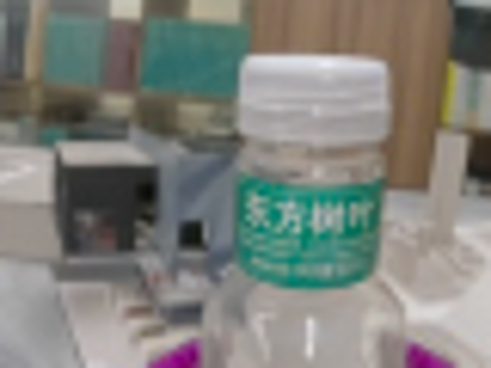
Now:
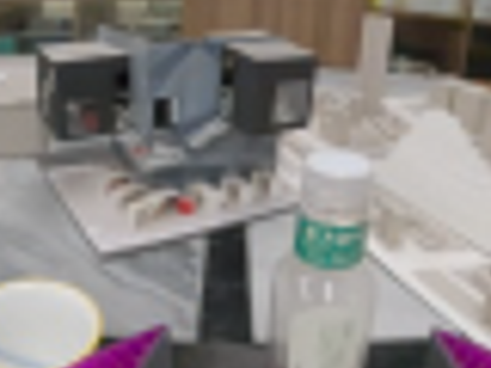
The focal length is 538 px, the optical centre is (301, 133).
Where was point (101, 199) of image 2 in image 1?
[112, 328]
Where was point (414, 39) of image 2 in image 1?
[485, 160]
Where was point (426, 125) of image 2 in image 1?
out of view
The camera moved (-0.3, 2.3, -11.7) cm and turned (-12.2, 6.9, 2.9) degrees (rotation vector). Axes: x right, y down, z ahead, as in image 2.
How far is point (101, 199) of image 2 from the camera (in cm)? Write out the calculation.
Same point in image 1: (112, 328)
Lens distortion: too large to triangulate
Estimated depth ≈ 63.8 cm
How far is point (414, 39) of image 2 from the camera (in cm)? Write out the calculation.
Same point in image 1: (485, 160)
Lens distortion: too large to triangulate
Estimated depth ≈ 263.4 cm
